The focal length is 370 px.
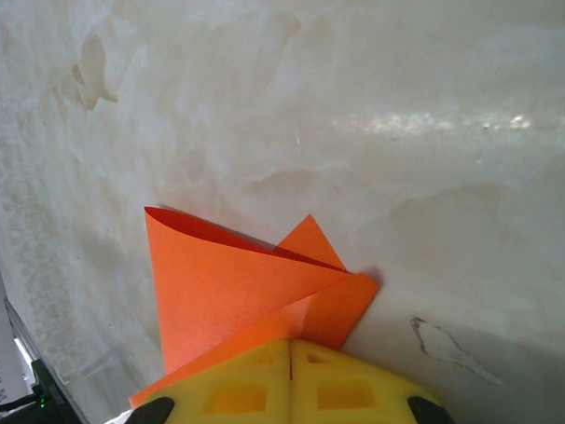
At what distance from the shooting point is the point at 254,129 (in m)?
0.089

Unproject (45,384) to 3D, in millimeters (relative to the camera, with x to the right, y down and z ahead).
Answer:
(-280, 203, 426)

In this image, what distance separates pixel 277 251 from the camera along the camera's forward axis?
0.303ft

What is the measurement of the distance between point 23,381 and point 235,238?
78.4 cm

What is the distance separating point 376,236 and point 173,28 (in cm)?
8.1

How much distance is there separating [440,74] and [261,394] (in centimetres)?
6.4

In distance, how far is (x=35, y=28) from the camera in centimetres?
19.0

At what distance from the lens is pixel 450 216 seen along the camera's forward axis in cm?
6.0

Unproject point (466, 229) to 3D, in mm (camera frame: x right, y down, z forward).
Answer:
(30, 3, 59)

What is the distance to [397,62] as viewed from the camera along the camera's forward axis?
61mm

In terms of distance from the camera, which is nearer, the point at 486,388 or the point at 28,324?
the point at 486,388

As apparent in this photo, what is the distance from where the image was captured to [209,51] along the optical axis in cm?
9.5

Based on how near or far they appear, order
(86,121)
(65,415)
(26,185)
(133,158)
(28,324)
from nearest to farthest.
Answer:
(133,158) → (86,121) → (26,185) → (65,415) → (28,324)

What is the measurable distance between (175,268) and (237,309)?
0.031 m

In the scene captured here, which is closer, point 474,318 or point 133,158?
point 474,318

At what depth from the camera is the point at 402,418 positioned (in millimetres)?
56

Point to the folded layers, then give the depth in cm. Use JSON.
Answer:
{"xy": [240, 291], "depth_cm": 10.2}

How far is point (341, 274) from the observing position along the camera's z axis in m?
0.078
